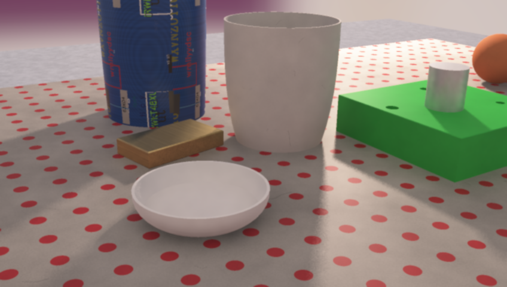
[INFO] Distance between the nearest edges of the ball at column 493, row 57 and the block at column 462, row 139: 0.13 m
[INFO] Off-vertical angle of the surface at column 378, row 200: 90°
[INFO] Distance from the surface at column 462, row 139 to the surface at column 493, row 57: 0.29 m
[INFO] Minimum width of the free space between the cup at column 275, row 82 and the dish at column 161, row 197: 0.06 m
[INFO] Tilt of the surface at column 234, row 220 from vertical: 10°
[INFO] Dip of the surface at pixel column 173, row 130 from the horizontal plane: 0°
